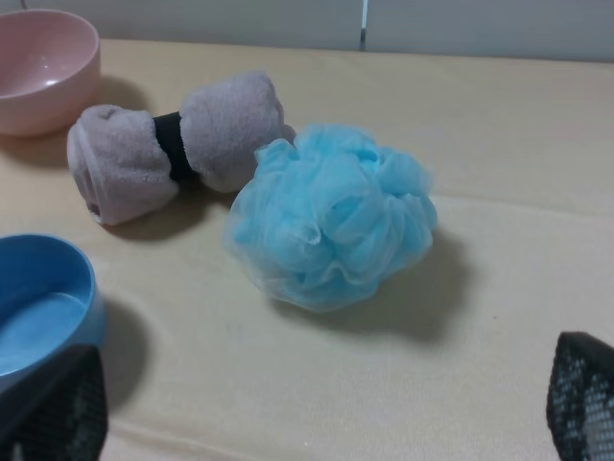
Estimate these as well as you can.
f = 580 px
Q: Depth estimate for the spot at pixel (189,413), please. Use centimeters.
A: Approx. 38.8 cm
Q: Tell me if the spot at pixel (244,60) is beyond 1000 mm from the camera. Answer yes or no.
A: No
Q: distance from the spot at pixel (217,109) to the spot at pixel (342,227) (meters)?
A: Approx. 0.171 m
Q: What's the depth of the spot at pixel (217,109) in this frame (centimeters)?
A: Approx. 46.6 cm
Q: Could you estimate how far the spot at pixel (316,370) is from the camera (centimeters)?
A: Approx. 40.8 cm
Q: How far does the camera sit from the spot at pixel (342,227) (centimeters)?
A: Approx. 35.8 cm
